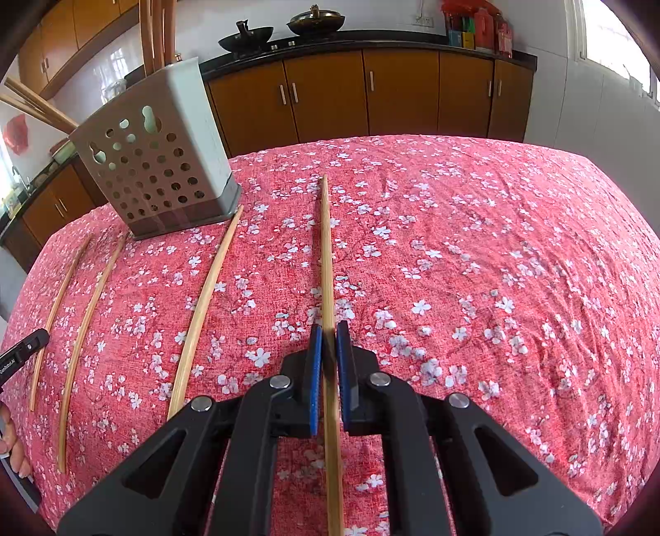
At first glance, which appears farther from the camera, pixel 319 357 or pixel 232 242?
pixel 232 242

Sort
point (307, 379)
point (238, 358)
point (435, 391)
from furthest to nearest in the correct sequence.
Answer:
1. point (238, 358)
2. point (435, 391)
3. point (307, 379)

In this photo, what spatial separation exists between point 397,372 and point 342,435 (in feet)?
0.133

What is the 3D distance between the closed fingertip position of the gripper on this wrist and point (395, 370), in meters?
0.037

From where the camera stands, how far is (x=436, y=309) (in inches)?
5.27

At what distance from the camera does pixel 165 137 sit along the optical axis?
0.472ft

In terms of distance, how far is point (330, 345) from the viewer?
0.123 metres

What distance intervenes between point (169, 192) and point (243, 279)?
11.2 cm

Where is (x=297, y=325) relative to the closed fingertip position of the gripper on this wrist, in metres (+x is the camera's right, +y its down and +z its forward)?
(-0.019, -0.004, 0.009)

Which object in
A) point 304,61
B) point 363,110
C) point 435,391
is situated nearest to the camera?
point 435,391

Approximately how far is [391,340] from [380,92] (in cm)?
134.4

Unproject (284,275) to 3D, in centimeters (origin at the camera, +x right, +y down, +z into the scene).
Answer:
(-2.9, 0.5, 16.3)

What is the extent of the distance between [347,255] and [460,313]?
0.081 meters

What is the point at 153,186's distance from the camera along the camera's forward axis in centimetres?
17.6

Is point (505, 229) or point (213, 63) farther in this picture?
point (213, 63)

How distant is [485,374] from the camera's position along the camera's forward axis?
104 mm

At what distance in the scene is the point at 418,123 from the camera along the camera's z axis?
1213 mm

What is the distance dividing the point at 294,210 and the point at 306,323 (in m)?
0.105

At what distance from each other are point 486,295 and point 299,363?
4.55 inches

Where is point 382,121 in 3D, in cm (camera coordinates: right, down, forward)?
(28.4, -79.4, 119.3)

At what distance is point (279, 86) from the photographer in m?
0.986

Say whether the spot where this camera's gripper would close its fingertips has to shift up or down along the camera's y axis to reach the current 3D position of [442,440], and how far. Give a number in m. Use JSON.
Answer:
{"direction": "down", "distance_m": 0.016}

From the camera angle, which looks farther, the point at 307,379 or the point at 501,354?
the point at 501,354

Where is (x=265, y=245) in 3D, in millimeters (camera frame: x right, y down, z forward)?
(-47, -17, 184)

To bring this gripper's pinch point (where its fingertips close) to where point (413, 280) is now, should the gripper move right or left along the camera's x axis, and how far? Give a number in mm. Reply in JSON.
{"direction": "right", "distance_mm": 50}

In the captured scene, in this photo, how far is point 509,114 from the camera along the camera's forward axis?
1.113 meters

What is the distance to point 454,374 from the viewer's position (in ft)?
0.355
